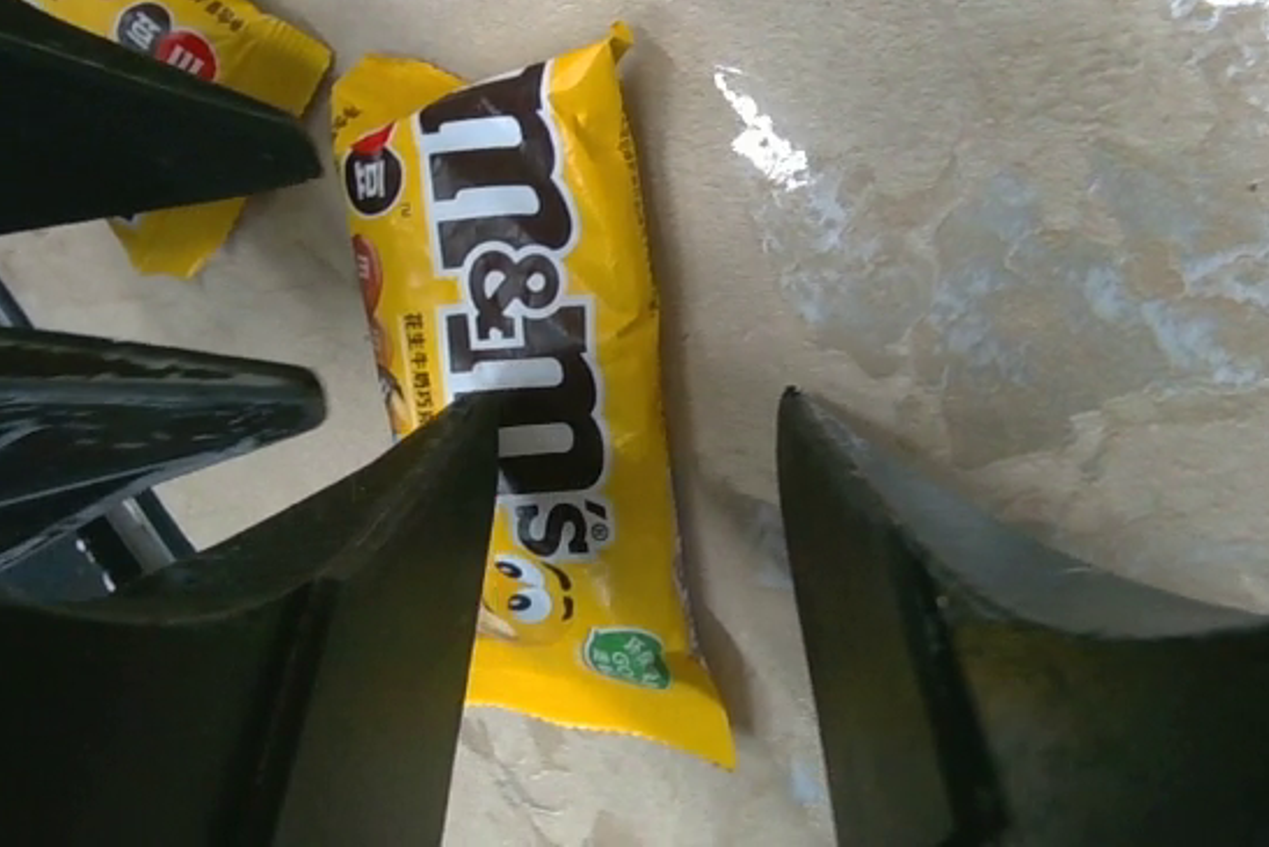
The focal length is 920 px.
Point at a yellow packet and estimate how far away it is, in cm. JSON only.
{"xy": [492, 191], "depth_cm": 14.8}
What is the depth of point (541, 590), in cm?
15.6
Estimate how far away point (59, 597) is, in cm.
27.2
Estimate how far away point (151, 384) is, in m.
0.118
